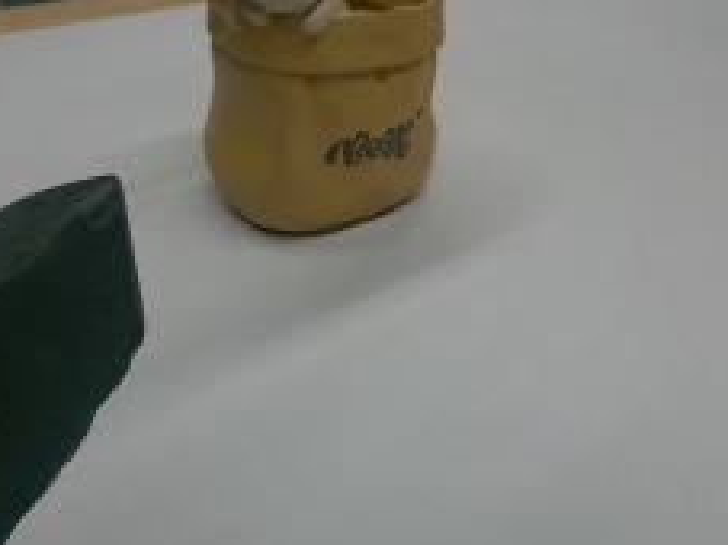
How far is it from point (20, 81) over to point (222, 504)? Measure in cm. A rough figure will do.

Approximately 26 centimetres.

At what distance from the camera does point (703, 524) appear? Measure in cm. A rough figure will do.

Point (703, 524) sits about 16 centimetres away.

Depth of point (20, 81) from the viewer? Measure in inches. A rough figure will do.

13 inches or so.

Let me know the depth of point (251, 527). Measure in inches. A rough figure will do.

Roughly 6 inches.

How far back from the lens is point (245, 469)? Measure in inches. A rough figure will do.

7 inches from the camera.

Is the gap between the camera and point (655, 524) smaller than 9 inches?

yes

